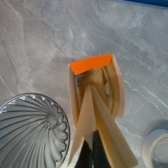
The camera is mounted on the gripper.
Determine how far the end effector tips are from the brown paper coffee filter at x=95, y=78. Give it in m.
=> 0.064 m
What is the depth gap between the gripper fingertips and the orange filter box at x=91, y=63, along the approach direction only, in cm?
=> 4.8 cm
